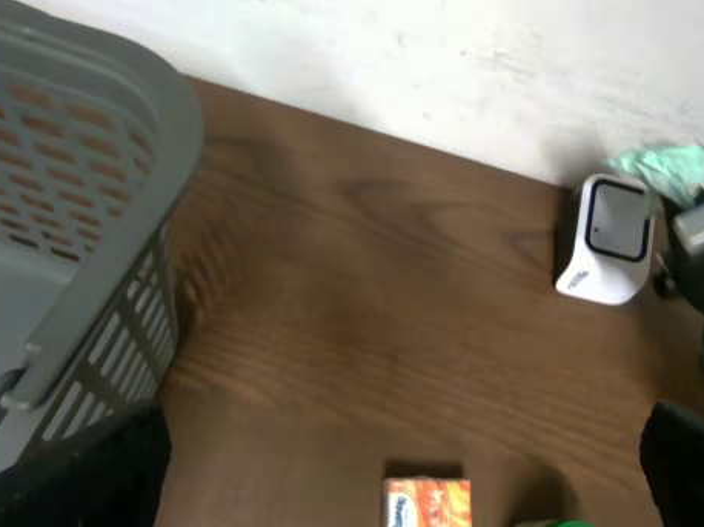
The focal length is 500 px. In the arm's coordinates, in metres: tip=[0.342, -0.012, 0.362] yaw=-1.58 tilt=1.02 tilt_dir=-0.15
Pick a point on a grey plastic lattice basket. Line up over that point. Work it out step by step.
Grey plastic lattice basket: pixel (54, 126)
Where the gripper would land: (292, 521)
Gap right in the image ~ -0.185 m
Gap up in the image ~ 0.209 m
Image right, in the arm's axes = (cos(yaw), sin(yaw)) = (cos(-1.58), sin(-1.58)) = (-0.009, -1.000)
Image up, in the arm's axes = (-sin(yaw), cos(yaw)) = (1.000, -0.009)
Move = gap right * image right + gap up * image up = -0.185 * (-0.009, -1.000) + 0.209 * (1.000, -0.009) = (0.211, 0.183) m
Goal = tip + move = (0.342, -0.012) + (0.211, 0.183) = (0.553, 0.171) m
Distance to move = sqrt(0.211**2 + 0.183**2) = 0.279 m
Lined up before the move (within 0.02 m)? 0.279 >= 0.02, so no
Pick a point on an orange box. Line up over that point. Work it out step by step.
Orange box: pixel (426, 503)
Where the gripper would land: (292, 521)
Gap right in the image ~ 0.104 m
Gap up in the image ~ 0.015 m
Image right, in the arm's axes = (cos(yaw), sin(yaw)) = (cos(-1.58), sin(-1.58)) = (-0.009, -1.000)
Image up, in the arm's axes = (-sin(yaw), cos(yaw)) = (1.000, -0.009)
Move = gap right * image right + gap up * image up = 0.104 * (-0.009, -1.000) + 0.015 * (1.000, -0.009) = (0.014, -0.104) m
Goal = tip + move = (0.342, -0.012) + (0.014, -0.104) = (0.356, -0.116) m
Distance to move = sqrt(0.014**2 + (-0.104)**2) = 0.105 m
Lined up before the move (within 0.02 m)? 0.105 >= 0.02, so no
